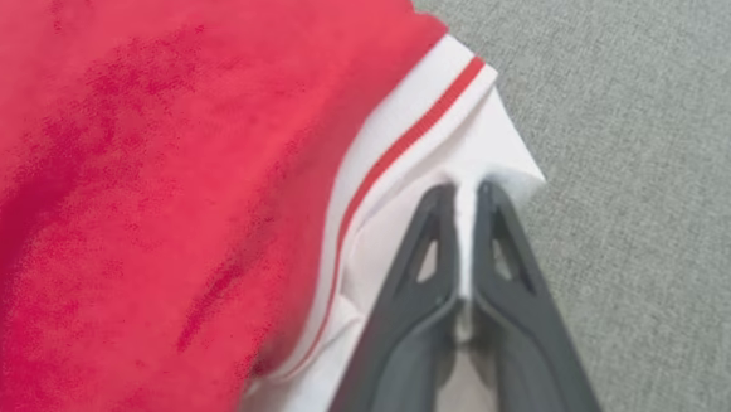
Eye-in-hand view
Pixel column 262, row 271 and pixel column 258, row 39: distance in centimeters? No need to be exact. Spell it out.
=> Four centimetres.
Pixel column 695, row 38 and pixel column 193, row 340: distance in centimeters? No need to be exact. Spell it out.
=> Twenty-one centimetres.
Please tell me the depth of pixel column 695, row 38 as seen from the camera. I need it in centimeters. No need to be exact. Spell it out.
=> Twenty-one centimetres.
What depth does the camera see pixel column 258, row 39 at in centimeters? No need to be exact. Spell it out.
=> Eleven centimetres.
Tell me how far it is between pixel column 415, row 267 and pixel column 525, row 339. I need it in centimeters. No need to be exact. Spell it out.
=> Two centimetres.
